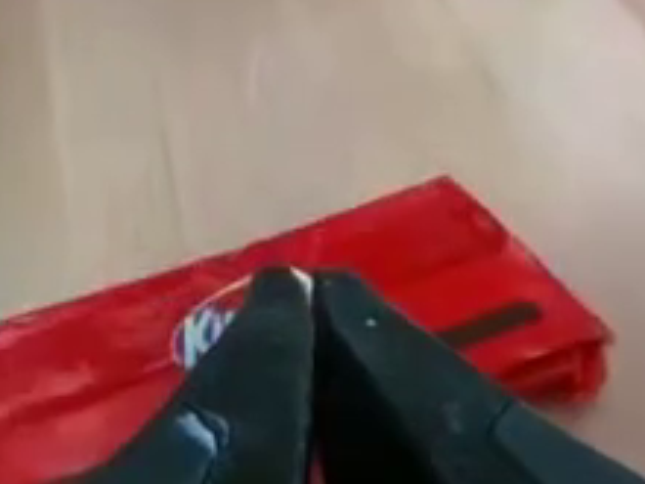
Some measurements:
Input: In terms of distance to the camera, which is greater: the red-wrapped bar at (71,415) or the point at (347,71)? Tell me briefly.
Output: The point at (347,71), by depth.
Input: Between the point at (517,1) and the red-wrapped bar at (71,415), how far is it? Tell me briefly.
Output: 12.2 centimeters or so.
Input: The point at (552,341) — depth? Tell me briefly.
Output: Somewhere near 11.7 centimeters.
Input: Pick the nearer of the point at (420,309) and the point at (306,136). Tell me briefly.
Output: Pretty sure it's the point at (420,309).
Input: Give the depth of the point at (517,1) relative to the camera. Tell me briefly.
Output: I'd estimate 18.4 centimeters.
